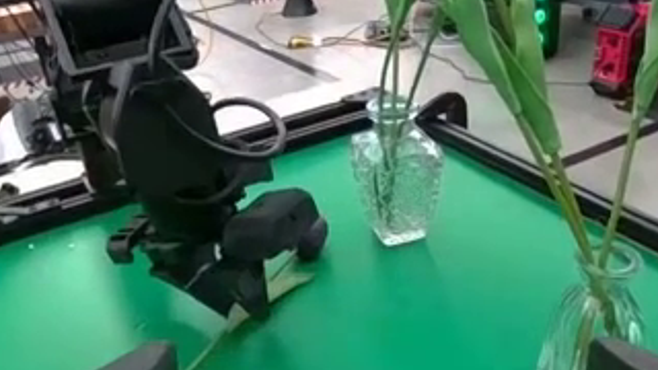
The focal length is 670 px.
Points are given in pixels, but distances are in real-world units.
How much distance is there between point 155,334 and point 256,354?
0.323ft

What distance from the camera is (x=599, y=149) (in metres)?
2.815

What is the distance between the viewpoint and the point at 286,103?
37.46 inches

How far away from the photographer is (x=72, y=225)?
2.457ft

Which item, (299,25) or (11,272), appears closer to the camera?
(11,272)

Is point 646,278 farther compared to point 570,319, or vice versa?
point 646,278

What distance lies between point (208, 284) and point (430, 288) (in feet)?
0.640

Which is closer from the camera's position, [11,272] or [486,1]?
[486,1]

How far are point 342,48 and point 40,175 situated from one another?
131.85 inches

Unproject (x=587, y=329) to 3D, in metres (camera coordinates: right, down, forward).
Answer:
(0.162, 0.091, 0.414)

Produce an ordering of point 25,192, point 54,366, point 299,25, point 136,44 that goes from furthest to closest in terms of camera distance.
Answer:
1. point 299,25
2. point 25,192
3. point 54,366
4. point 136,44

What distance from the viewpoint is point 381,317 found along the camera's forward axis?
551 millimetres

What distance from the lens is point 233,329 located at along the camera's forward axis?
556mm

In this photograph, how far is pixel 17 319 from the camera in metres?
0.602

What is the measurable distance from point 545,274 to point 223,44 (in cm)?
395.9

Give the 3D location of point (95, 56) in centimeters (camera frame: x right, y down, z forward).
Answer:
(-14.3, -7.8, 42.1)

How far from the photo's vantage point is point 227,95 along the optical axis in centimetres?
350.6

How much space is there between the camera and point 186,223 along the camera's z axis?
1.549ft

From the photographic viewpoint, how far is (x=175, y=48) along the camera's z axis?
442mm

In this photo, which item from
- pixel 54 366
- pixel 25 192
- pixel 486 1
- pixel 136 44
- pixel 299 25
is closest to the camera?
pixel 486 1

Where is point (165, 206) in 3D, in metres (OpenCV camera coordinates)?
(-0.111, 0.015, 0.459)

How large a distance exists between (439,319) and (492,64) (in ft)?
0.809

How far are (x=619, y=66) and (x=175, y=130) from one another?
10.743 feet
